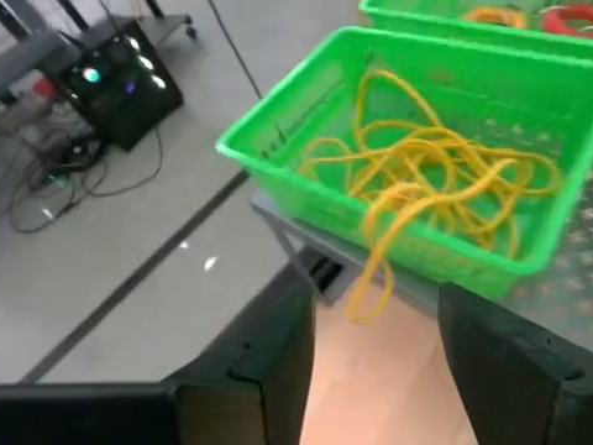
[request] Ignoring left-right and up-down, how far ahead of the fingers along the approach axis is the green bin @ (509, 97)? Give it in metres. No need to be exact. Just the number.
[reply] 0.11
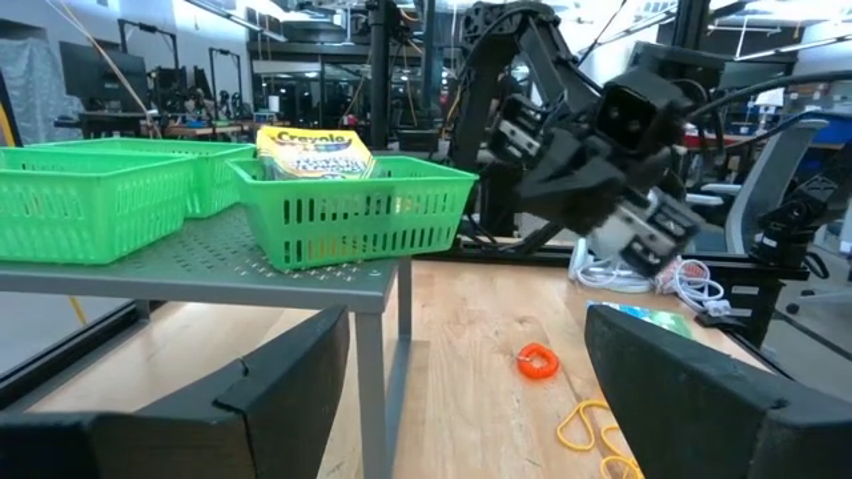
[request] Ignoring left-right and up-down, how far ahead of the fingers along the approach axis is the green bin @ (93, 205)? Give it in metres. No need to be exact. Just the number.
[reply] 0.13
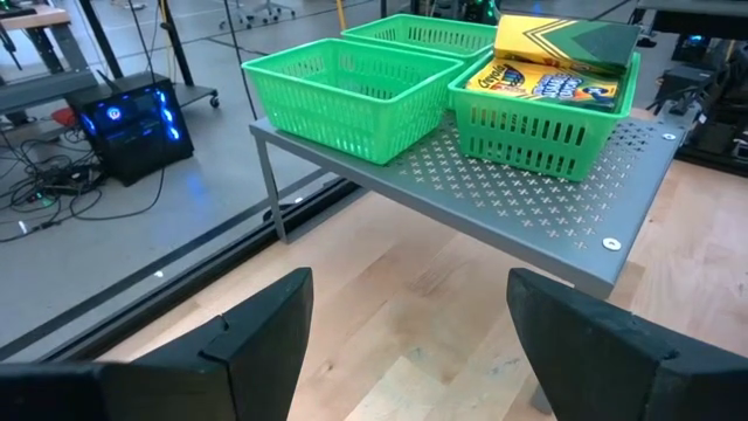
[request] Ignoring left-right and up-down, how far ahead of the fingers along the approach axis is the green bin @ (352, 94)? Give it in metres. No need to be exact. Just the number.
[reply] 0.17
